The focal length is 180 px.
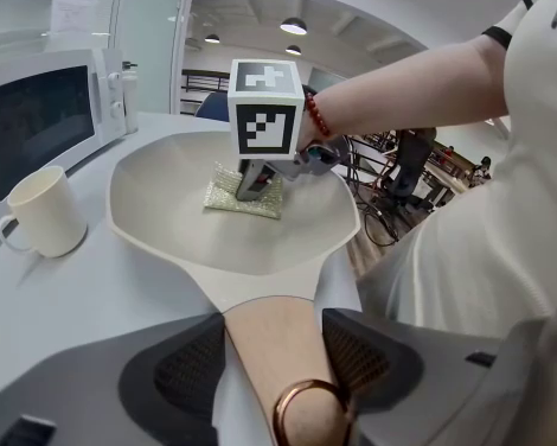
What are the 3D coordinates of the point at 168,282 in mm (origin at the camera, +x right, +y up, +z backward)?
(-121, -67, -172)

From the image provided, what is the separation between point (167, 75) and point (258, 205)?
7.455ft

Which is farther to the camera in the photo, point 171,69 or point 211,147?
point 171,69

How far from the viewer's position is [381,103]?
165 mm

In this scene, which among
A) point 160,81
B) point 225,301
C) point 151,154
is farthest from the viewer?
point 160,81

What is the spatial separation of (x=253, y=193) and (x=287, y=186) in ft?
0.291

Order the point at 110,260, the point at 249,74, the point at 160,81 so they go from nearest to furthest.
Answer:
the point at 249,74
the point at 110,260
the point at 160,81

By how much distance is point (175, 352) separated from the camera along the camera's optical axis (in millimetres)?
50

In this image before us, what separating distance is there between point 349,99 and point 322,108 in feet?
0.105

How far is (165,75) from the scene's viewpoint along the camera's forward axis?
138.1 centimetres

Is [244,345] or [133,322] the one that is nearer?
[244,345]

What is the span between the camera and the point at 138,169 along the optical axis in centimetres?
19.5

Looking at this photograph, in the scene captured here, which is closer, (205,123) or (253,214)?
(253,214)

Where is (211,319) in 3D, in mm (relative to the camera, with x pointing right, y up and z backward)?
(-33, -49, -79)

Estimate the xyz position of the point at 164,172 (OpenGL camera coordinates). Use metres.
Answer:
(-0.180, 0.081, -0.245)

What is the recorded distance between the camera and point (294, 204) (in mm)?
314

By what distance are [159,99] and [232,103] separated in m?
2.205

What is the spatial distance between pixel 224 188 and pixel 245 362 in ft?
0.845

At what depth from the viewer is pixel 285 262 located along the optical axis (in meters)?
0.233

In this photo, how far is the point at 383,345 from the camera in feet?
0.162

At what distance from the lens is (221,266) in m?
0.212

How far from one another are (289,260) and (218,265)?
0.305 feet

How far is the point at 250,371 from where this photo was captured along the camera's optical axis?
73 millimetres
